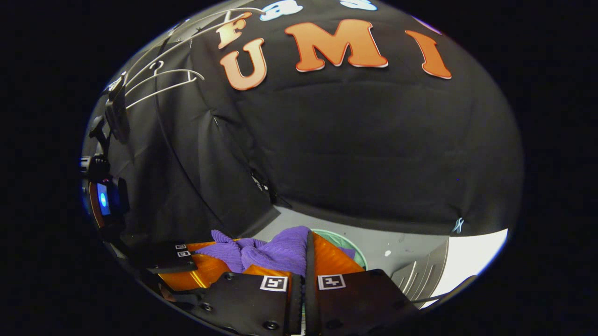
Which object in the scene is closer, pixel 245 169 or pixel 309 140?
pixel 309 140

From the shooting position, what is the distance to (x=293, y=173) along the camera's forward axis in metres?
0.961

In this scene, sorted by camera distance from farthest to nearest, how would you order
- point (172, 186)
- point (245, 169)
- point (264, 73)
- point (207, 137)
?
point (245, 169) → point (207, 137) → point (172, 186) → point (264, 73)

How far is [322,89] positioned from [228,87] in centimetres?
60.4

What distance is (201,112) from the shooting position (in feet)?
2.561

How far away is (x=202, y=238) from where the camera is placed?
0.843 m

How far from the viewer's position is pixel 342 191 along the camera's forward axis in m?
0.842

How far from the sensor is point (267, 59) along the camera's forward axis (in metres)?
0.526

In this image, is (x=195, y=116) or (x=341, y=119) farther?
(x=195, y=116)

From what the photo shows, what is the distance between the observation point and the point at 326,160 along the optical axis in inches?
30.21

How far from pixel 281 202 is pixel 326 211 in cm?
40.5

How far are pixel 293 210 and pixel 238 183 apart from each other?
0.482 meters

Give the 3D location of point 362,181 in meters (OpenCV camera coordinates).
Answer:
(0.327, 0.061, 0.732)

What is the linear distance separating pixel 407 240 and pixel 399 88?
35.56 inches

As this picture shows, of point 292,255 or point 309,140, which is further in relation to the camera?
point 309,140

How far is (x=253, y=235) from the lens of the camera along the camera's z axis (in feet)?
3.299

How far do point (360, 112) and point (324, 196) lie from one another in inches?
24.36

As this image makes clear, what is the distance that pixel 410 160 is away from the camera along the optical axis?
1.748 feet

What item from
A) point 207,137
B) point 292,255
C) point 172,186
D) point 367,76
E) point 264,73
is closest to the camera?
point 292,255

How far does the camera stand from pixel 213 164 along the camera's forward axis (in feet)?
2.937

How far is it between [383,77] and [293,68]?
38.3cm

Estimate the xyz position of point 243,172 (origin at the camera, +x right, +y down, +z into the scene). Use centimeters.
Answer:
(-41.7, 1.2, 104.3)

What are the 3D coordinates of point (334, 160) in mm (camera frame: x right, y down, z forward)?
(174, -62, 745)
